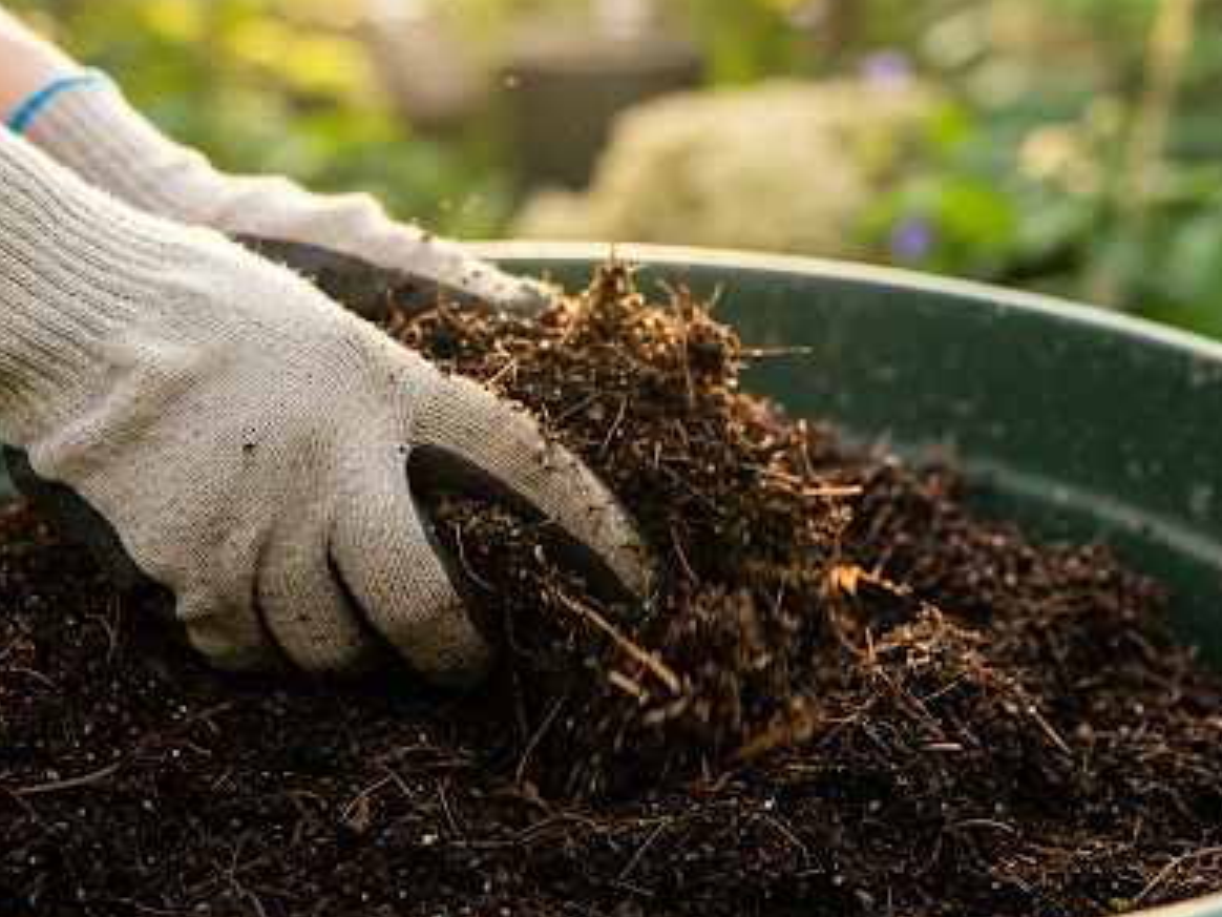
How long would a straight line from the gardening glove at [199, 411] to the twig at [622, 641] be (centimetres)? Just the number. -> 12.0
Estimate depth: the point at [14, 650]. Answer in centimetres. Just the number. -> 54.9
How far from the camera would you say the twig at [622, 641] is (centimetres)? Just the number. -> 54.4
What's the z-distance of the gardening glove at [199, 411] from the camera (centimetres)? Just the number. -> 54.6
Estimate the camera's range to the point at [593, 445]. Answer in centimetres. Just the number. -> 58.0
